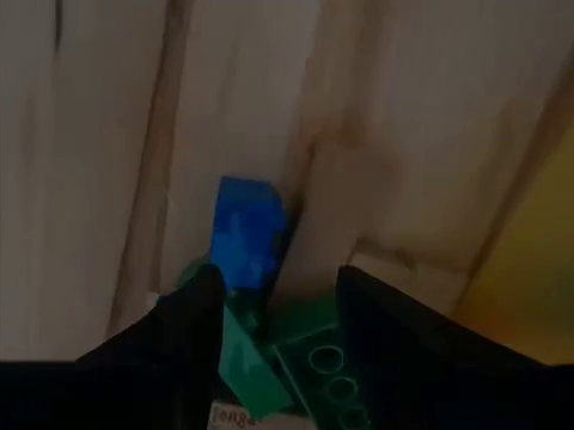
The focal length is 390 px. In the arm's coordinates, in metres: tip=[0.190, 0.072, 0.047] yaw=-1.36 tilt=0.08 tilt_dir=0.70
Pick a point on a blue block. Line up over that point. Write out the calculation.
Blue block: at (248, 233)
Spot straight below the gripper: (281, 243)
Gap right in the picture ≈ -0.012 m
Gap up in the picture ≈ 0.006 m
Picture right, in the arm's axes = (cos(yaw), sin(yaw)) = (cos(-1.36), sin(-1.36)) = (0.209, -0.978)
Picture up, in the arm's axes = (-sin(yaw), cos(yaw)) = (0.978, 0.209)
Move = gap right × picture right + gap up × picture up = -0.012 × (0.209, -0.978) + 0.006 × (0.978, 0.209) = (0.003, 0.013) m
Target = tip + move = (0.190, 0.072) + (0.003, 0.013) = (0.193, 0.085) m
Distance to move = √(0.003² + 0.013²) = 0.013 m
Lined up already (within 0.02 m)? 0.013 < 0.02, so yes
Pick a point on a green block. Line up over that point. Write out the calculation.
Green block: at (285, 357)
Spot straight below the gripper: (281, 243)
Gap right in the picture ≈ 0.001 m
Gap up in the picture ≈ -0.041 m
Picture right, in the arm's axes = (cos(yaw), sin(yaw)) = (cos(-1.36), sin(-1.36)) = (0.209, -0.978)
Picture up, in the arm's axes = (-sin(yaw), cos(yaw)) = (0.978, 0.209)
Move = gap right × picture right + gap up × picture up = 0.001 × (0.209, -0.978) + (-0.041) × (0.978, 0.209) = (-0.040, -0.010) m
Target = tip + move = (0.190, 0.072) + (-0.040, -0.010) = (0.150, 0.062) m
Distance to move = √((-0.040)² + (-0.010)²) = 0.041 m
Lined up already (within 0.02 m)? 0.041 ≥ 0.02, so no
